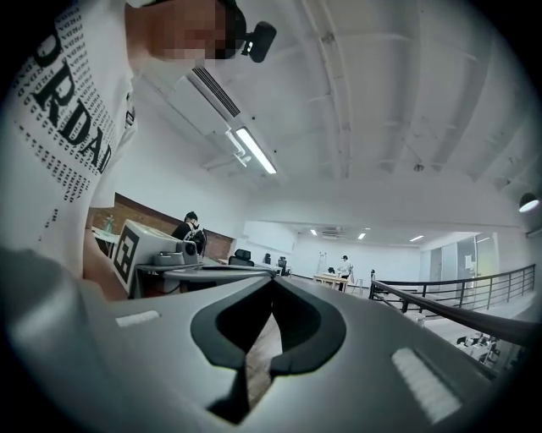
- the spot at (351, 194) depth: 9 feet
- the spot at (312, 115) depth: 6 feet
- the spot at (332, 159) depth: 8 feet
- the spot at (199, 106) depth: 4 feet
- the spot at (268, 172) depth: 9 feet
